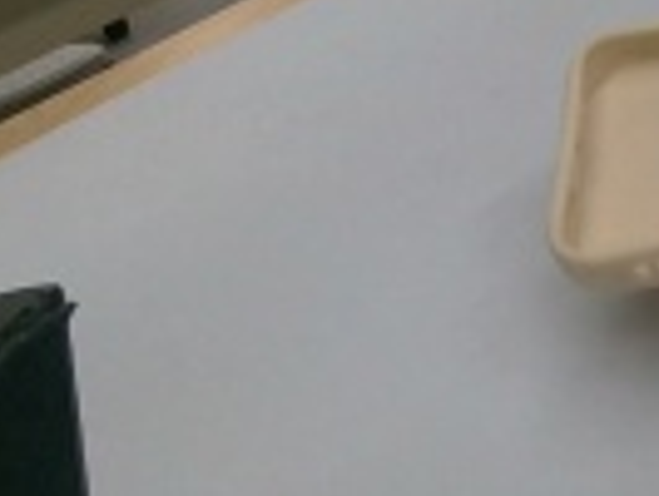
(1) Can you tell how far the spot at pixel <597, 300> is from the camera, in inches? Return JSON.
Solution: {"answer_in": 10.2}
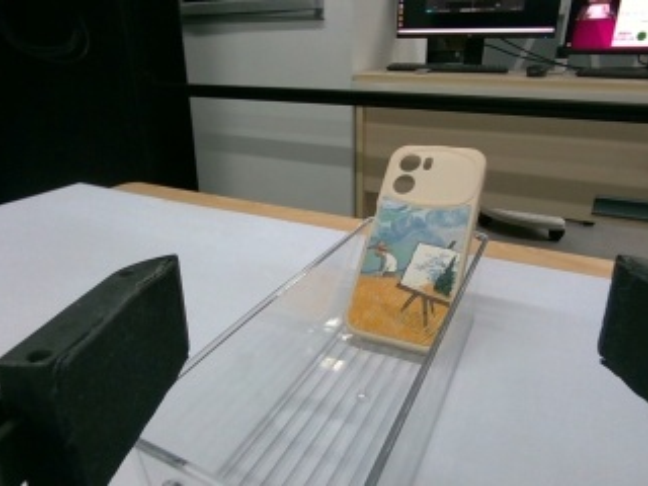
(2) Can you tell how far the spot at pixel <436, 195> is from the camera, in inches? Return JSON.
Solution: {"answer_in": 13.5}
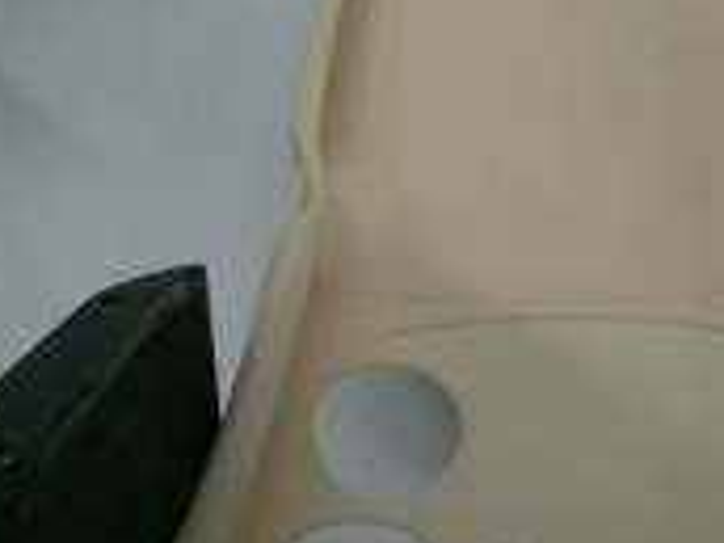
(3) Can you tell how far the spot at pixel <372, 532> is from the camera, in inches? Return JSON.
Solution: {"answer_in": 5.7}
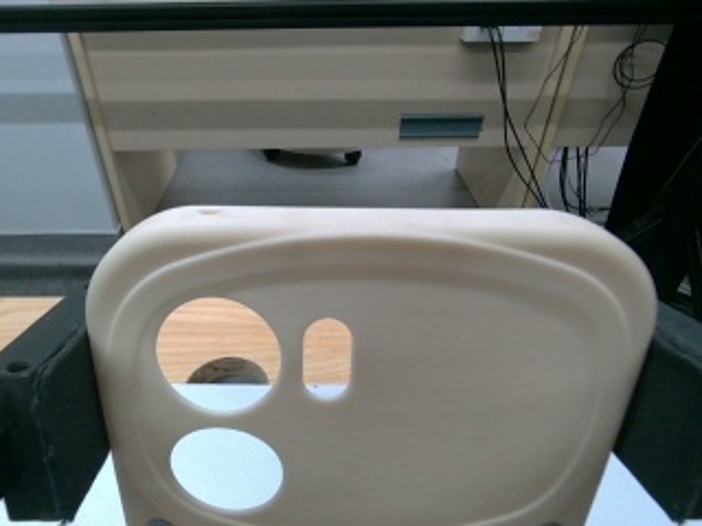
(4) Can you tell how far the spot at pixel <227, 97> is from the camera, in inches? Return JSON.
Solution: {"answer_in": 46.7}
